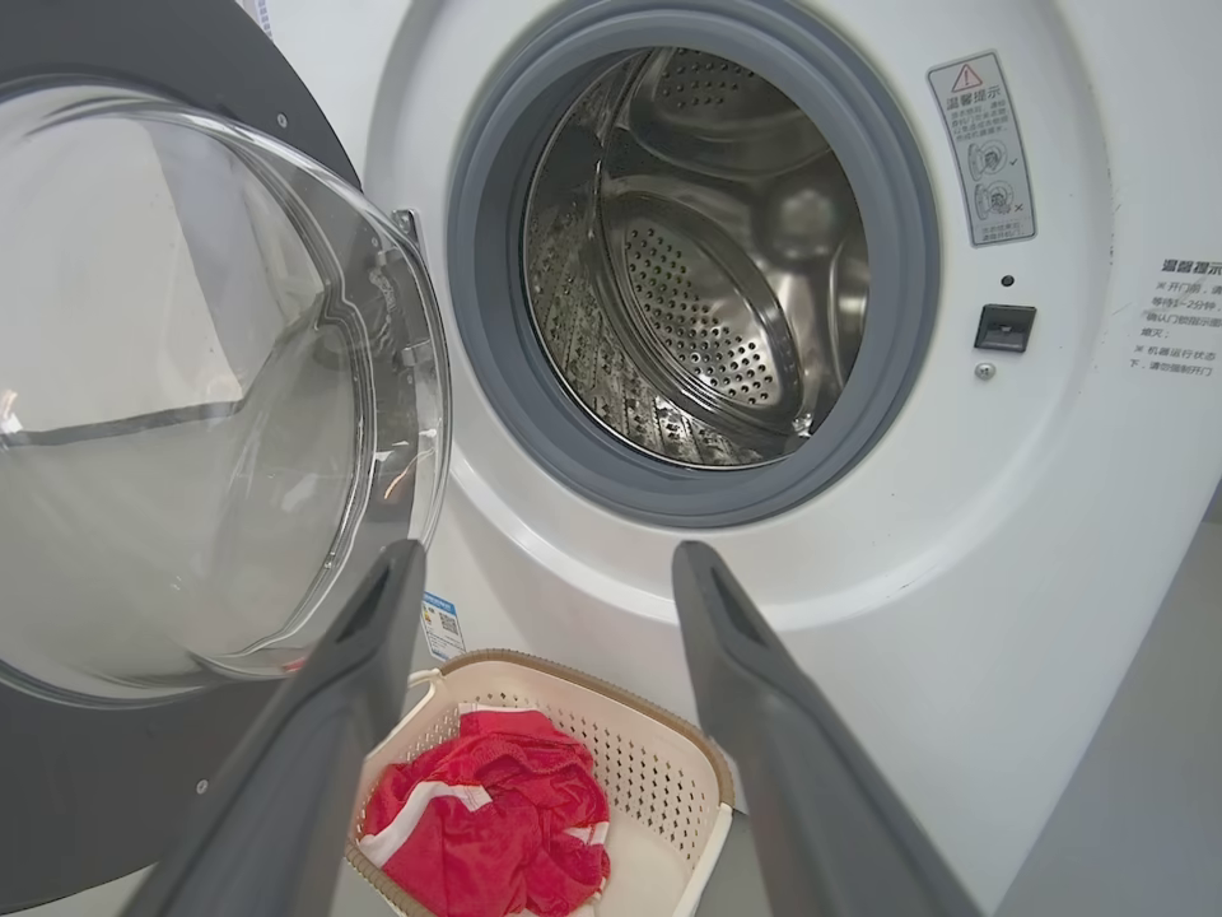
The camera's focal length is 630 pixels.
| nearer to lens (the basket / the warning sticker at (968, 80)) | warning sticker |
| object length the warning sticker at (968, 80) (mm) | 80 |
